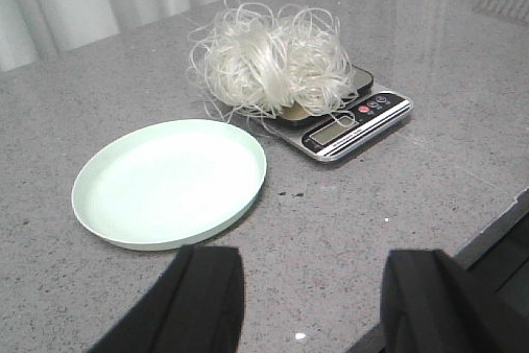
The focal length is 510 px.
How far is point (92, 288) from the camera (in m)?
0.419
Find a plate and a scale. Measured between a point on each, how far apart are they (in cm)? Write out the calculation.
Plate: pixel (176, 181), depth: about 51.3 cm
Scale: pixel (328, 138), depth: about 52.9 cm
Offset across the image: about 15.8 cm
Depth offset = 52.9 - 51.3 = 1.6 cm
Straight-line distance = sqrt(offset across the image^2 + depth offset^2) = sqrt(15.8^2 + 1.6^2) = 15.9 cm
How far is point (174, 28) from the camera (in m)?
0.820
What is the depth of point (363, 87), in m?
0.586
